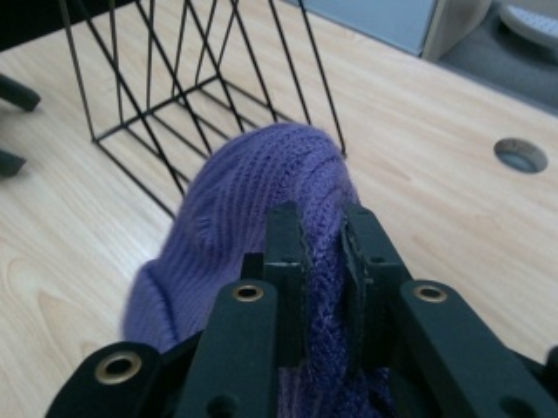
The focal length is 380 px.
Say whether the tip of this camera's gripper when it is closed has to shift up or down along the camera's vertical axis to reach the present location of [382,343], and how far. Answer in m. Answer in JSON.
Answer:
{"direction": "down", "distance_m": 0.022}

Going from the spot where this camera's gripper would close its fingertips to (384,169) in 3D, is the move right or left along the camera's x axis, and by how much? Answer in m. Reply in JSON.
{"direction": "right", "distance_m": 0.087}

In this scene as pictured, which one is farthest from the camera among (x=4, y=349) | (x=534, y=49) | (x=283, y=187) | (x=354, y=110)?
(x=534, y=49)

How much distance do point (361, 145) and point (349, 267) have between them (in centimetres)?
29.8

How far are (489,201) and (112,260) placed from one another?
0.314 metres

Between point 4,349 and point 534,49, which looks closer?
point 4,349

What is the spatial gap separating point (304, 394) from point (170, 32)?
0.524m

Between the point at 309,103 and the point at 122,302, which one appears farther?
the point at 309,103

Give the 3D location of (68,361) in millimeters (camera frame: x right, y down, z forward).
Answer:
(-134, 98, 243)

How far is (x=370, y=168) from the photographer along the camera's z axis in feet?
1.148

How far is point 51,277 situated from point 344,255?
0.869 feet

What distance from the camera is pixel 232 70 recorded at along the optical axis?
0.449 meters

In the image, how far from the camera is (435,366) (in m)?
0.055

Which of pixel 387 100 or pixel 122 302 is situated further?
pixel 387 100

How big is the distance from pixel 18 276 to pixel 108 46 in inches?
12.91

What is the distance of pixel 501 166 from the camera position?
35.1 cm

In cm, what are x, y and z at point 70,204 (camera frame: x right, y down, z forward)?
(-17.7, -0.4, 32.5)

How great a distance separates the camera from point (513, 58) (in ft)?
4.988

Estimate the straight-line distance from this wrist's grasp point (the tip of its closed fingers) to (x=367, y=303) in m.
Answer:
0.038

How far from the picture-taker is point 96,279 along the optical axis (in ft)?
0.915

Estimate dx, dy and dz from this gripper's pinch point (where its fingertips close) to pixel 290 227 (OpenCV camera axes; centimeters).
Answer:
(-0.8, -0.2, -2.2)

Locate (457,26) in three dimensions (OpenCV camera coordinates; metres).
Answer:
(0.710, -0.724, 1.482)

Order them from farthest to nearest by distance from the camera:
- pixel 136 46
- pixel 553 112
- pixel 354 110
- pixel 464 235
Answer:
1. pixel 553 112
2. pixel 136 46
3. pixel 354 110
4. pixel 464 235

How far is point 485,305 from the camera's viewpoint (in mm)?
266

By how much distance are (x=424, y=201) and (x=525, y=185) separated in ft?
0.323

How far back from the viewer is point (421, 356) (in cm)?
6.0

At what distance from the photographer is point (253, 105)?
1.335ft
